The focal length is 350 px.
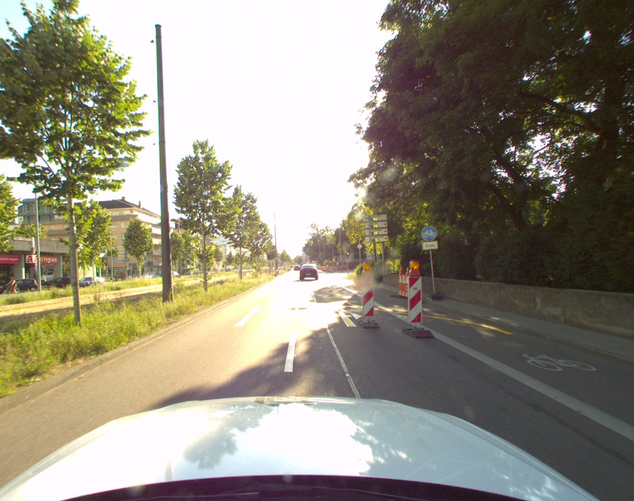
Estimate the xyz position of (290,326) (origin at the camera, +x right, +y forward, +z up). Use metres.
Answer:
(-0.75, 8.79, -1.93)

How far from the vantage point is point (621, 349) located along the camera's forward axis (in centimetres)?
611

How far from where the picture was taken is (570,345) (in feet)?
22.3

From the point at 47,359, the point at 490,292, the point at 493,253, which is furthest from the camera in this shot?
the point at 493,253

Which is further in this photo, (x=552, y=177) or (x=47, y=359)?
(x=552, y=177)

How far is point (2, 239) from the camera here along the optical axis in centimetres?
1635

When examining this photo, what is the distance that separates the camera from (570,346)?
6.78m

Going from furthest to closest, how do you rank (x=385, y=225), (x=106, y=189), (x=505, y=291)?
(x=385, y=225) > (x=505, y=291) > (x=106, y=189)

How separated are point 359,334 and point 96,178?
661 cm

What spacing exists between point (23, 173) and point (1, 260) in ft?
151

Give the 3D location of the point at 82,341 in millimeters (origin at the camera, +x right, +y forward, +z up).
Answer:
(-4213, 5696, -1594)

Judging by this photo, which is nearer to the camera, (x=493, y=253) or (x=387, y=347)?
(x=387, y=347)

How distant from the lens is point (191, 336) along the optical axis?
7.49m

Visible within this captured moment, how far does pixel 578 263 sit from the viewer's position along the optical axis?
1009cm

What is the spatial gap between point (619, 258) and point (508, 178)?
587 cm

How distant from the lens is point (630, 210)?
8.13 meters

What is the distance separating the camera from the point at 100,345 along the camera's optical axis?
19.0ft

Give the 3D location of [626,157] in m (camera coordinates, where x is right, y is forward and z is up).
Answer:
(6.59, 8.44, 1.96)

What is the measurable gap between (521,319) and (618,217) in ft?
9.64

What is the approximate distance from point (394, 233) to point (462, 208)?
43.0 feet

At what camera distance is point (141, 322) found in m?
7.59

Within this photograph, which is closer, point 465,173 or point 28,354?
point 28,354

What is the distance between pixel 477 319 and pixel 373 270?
21.1 metres
